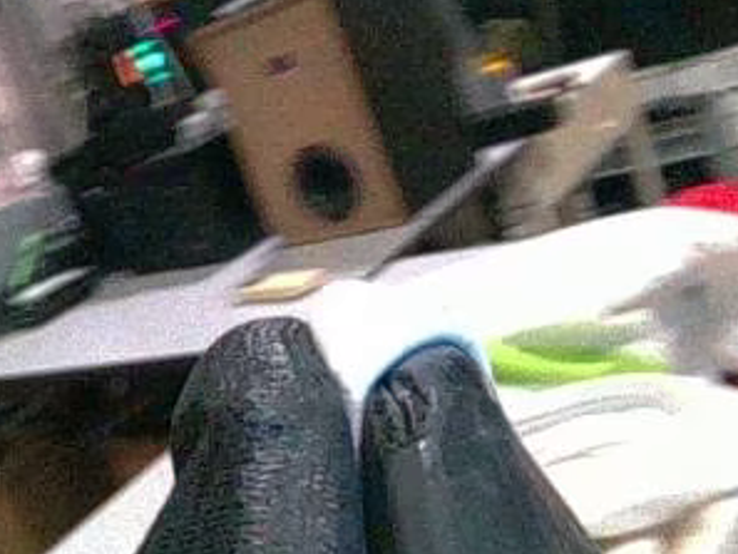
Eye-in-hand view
For this image, is the spot at pixel (388,547) less than 5.9in away from the camera? Return a boolean. -> true
Which object, the spot at pixel (431,513) or the spot at pixel (515,304), has more distance to the camera? -> The spot at pixel (515,304) lies farther out.
Depth estimate for the spot at pixel (356,296), please. I need it in inches. -> Roughly 3.6in from the viewpoint.
how about the spot at pixel (607,448), is it farther than 8in from the camera
Return a boolean. -> true
What's the camera depth reading for the spot at pixel (582,269)? I need it in inches. -> About 21.0in.
In the actual world, the spot at pixel (515,304) is how far from the spot at pixel (629,229)? I need it in inches. -> ~3.0in
Say the depth of the spot at pixel (629,229). I need it in inches. -> 21.6in.
